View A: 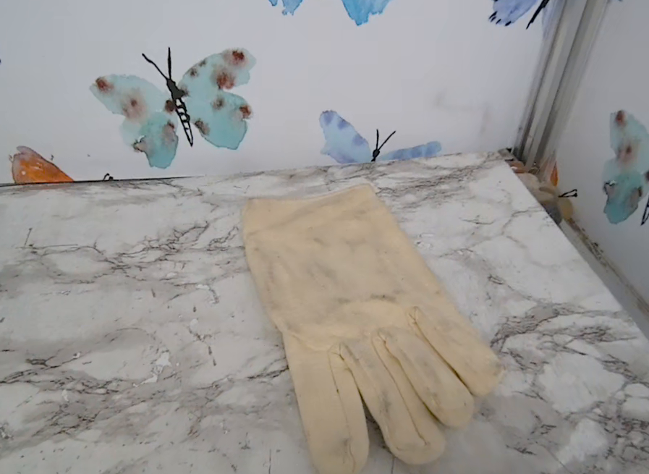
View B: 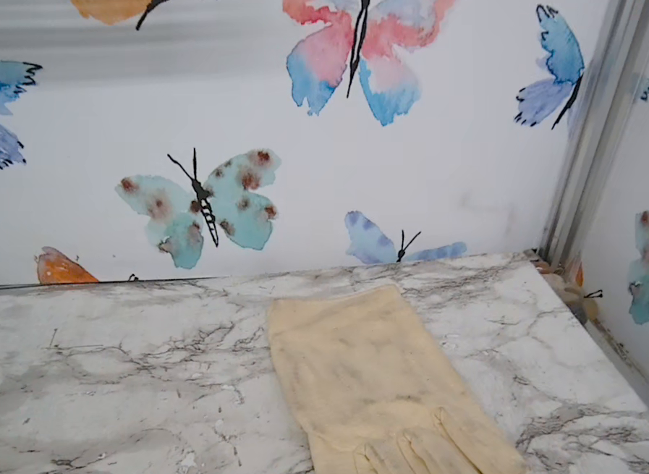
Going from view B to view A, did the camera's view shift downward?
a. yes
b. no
a

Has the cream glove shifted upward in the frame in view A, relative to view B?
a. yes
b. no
a

